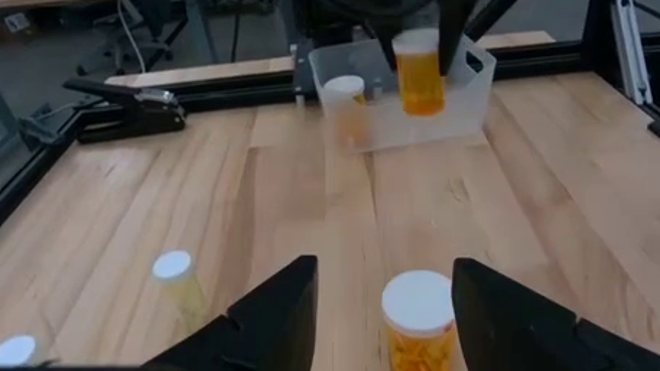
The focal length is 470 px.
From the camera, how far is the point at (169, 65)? 3.325 m
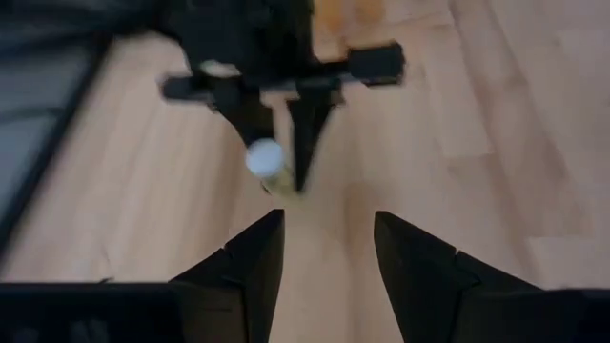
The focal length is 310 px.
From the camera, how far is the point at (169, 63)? 0.467 m
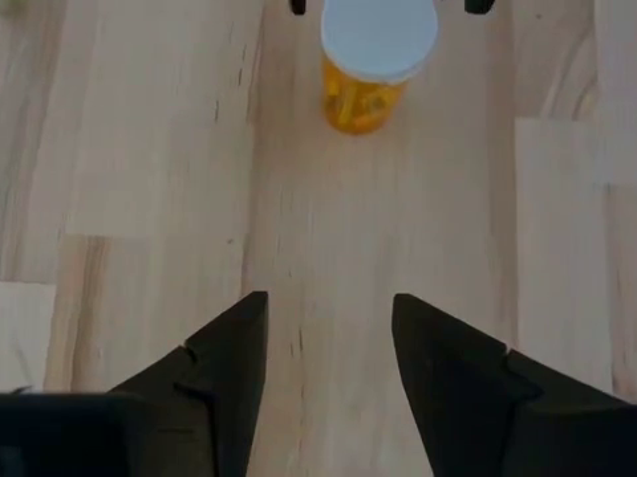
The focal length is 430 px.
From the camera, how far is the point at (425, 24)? 0.168 m
